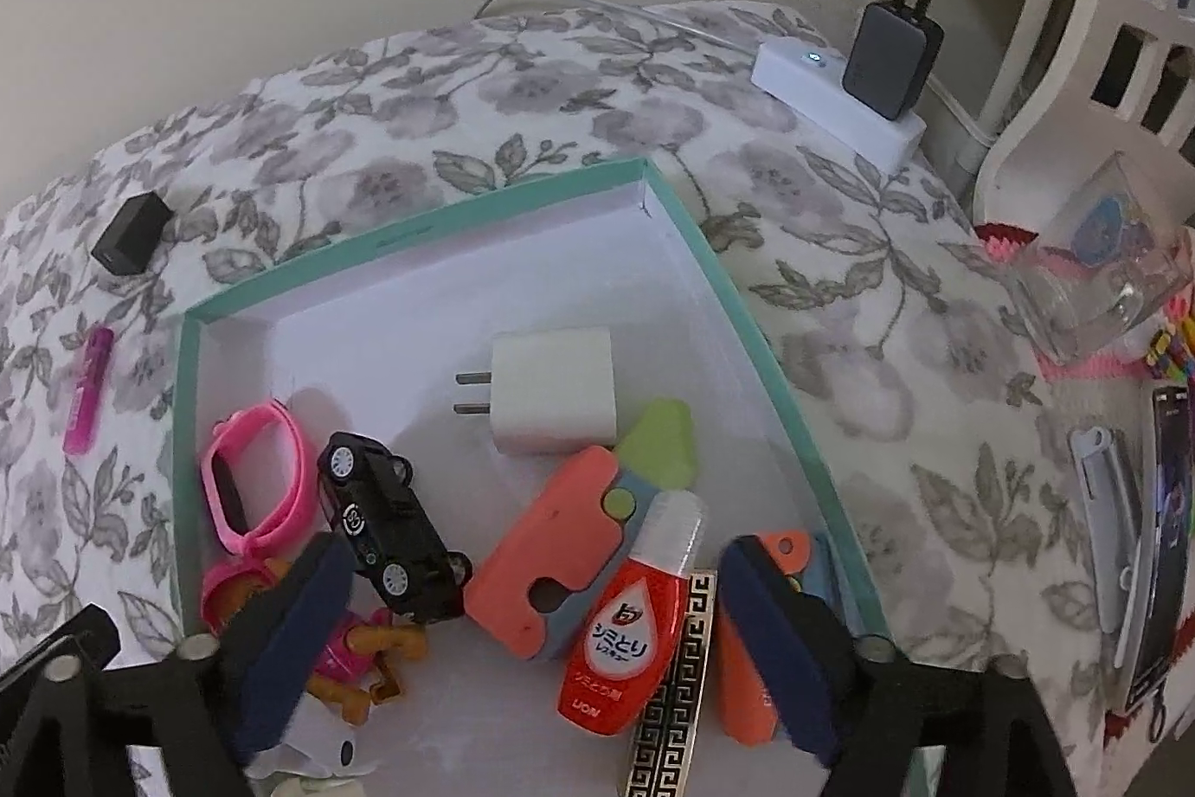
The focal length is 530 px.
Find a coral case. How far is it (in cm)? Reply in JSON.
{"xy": [557, 582], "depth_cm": 16.3}
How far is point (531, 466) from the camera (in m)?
0.20
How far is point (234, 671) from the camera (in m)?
0.06
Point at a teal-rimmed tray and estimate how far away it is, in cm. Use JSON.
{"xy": [730, 292], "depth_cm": 19.5}
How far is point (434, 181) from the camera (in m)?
0.28
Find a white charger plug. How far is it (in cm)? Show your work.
Position in the image: (553, 392)
Edge pixels: (530, 333), (538, 453)
Size in pixels = √((538 − 530)² + (453 − 333)²) = 120 px
Real size ≈ 4.3 cm
Distance from the camera = focal length × real size ÷ size in pixels = 530 × 4.3 ÷ 120 = 19.0 cm
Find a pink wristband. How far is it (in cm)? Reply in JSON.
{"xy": [254, 474], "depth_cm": 21.1}
